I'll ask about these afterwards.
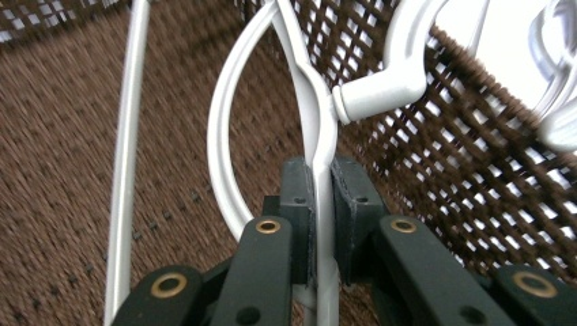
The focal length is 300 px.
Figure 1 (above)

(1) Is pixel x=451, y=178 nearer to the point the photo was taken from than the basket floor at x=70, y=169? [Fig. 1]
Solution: yes
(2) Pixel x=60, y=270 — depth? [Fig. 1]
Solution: 7.1 in
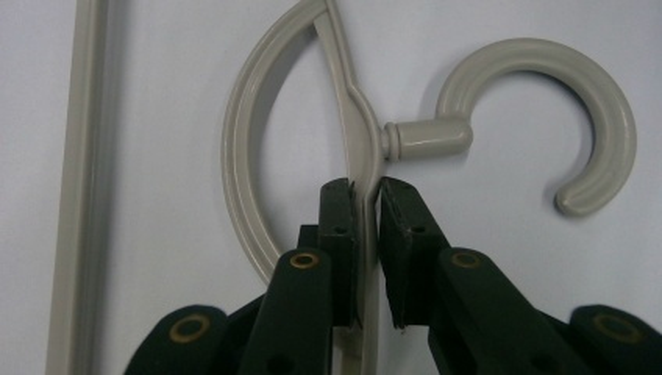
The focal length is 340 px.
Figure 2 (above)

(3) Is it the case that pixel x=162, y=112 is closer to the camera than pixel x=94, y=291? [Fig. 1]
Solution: no
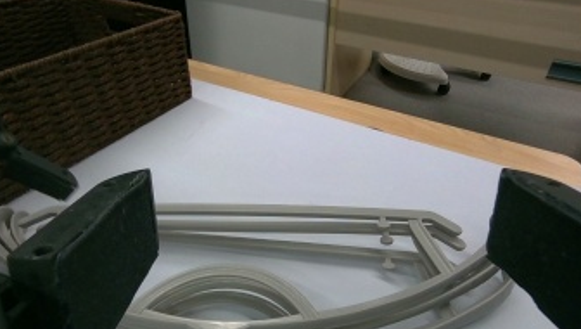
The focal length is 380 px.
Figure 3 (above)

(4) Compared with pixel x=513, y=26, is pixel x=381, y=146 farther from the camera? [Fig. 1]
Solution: no
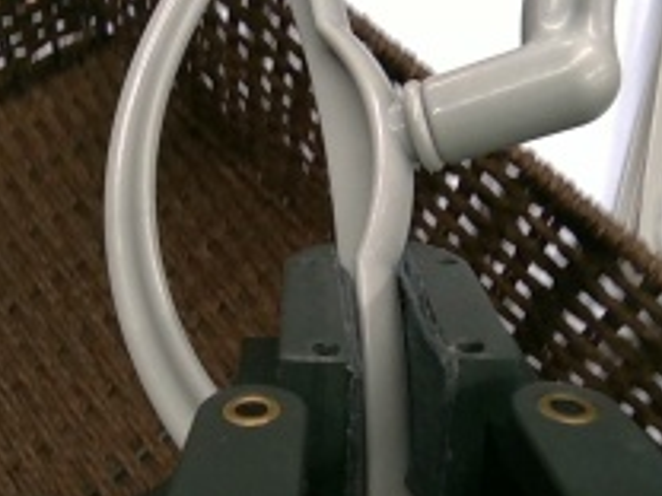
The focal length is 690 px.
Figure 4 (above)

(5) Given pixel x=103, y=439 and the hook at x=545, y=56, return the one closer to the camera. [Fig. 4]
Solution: the hook at x=545, y=56
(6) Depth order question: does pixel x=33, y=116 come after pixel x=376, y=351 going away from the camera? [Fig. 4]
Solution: yes
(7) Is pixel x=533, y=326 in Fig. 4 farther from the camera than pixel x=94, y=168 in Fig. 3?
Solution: no
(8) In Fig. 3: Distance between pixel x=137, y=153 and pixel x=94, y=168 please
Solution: 1.9 in
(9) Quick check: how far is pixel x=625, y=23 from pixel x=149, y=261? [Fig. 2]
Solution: 7.2 in
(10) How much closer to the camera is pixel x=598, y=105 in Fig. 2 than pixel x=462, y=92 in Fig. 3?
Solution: 70.5 in
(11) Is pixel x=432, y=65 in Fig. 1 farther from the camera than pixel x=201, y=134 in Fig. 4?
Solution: no
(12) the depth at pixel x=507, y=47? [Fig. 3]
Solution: 49.7 in
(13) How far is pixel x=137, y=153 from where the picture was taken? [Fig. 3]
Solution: 16.9 in
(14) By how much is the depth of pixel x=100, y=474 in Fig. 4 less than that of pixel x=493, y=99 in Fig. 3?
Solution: 62.7 in
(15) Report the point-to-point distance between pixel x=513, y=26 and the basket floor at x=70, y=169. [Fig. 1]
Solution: 16.9 in
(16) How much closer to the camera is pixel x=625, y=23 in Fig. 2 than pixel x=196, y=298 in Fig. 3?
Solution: 5.8 in
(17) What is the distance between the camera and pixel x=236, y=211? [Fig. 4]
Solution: 11.7 in
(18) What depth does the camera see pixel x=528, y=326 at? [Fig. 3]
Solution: 10.4 in
